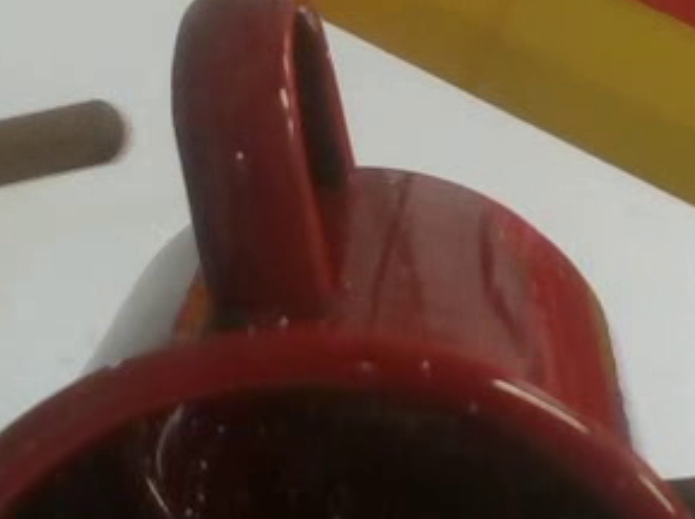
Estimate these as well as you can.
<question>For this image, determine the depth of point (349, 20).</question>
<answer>104.4cm</answer>
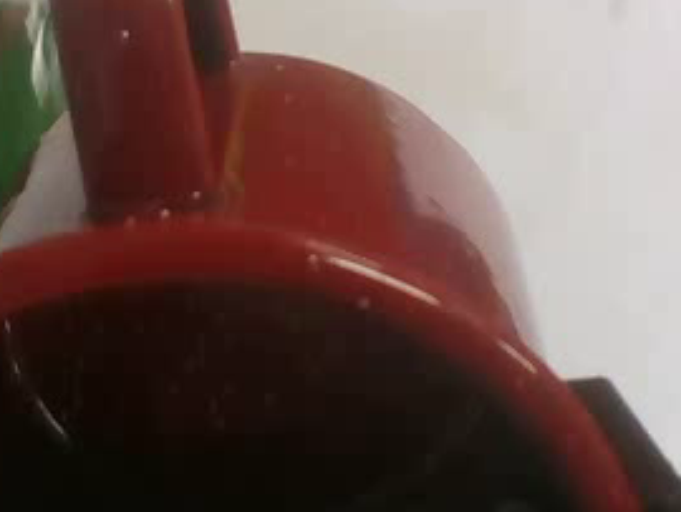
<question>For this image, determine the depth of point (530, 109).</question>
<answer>54.3cm</answer>
